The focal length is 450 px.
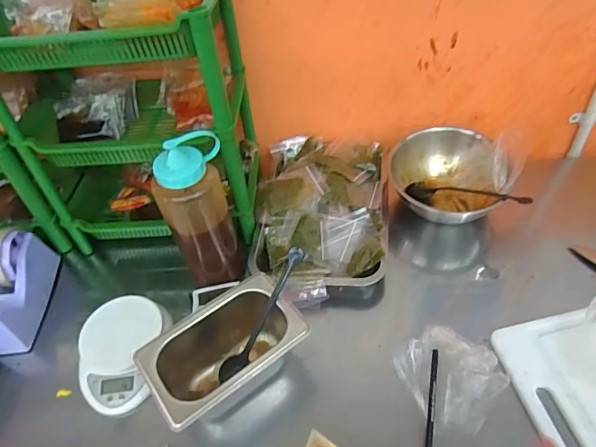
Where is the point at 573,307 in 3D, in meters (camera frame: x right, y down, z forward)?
(0.362, 0.110, 0.566)

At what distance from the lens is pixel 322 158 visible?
768 millimetres

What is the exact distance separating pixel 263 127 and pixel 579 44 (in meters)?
0.534

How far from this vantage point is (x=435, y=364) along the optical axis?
529 mm

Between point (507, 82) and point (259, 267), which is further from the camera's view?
point (507, 82)

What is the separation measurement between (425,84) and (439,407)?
51.7 cm

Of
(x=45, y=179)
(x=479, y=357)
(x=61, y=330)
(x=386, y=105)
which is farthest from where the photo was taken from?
(x=386, y=105)

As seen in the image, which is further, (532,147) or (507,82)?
(532,147)

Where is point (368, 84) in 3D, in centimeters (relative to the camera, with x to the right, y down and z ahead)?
(12.2, -23.8, 76.3)

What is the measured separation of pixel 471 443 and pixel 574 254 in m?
0.342

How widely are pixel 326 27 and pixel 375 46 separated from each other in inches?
3.42

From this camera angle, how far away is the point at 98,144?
26.37 inches

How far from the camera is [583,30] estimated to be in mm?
682

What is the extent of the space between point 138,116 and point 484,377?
2.039 feet

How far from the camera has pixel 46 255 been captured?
69.3cm

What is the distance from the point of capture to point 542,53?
2.340 ft

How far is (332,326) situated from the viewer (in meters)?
0.626

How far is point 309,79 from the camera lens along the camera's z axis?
0.753 m

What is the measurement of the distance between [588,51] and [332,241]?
52.0 cm

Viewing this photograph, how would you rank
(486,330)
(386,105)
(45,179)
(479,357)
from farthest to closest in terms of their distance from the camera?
1. (386,105)
2. (45,179)
3. (486,330)
4. (479,357)

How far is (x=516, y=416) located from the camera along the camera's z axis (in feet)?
1.669

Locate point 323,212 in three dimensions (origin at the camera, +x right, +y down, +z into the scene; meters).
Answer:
(0.042, -0.017, 0.709)

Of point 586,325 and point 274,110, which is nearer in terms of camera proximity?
point 586,325
